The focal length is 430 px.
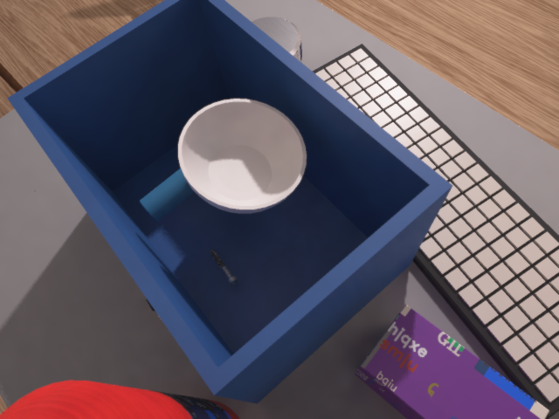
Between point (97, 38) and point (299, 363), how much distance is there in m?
1.98

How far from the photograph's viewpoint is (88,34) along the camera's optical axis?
6.457 ft

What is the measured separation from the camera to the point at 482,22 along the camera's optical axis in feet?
5.80

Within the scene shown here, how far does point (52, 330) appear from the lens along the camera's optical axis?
1.477 ft

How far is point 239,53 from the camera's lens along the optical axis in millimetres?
414

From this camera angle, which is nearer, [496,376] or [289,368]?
[496,376]

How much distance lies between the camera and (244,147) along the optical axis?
0.40m

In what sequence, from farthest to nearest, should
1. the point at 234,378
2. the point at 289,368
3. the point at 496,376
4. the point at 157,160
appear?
1. the point at 157,160
2. the point at 289,368
3. the point at 496,376
4. the point at 234,378

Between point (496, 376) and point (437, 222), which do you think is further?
point (437, 222)

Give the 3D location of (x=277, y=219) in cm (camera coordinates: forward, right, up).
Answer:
(47.6, -0.2, -1.1)

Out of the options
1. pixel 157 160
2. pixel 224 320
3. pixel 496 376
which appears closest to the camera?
pixel 496 376

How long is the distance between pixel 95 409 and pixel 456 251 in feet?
1.16

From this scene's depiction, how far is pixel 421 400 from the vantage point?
32.1cm

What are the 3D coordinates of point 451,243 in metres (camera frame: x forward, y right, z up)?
(0.431, 0.170, -0.033)

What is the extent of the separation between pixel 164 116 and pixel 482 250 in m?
0.36

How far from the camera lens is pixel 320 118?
1.185 ft

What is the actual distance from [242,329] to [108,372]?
0.450 feet

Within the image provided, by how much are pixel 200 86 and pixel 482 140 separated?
1.071 feet

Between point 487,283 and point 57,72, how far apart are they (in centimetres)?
43.2

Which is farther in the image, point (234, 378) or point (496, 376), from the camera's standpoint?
point (496, 376)

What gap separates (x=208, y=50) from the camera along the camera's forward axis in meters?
0.46

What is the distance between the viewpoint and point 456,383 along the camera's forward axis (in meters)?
0.32

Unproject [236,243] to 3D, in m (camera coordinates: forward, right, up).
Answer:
(0.468, -0.047, -0.037)
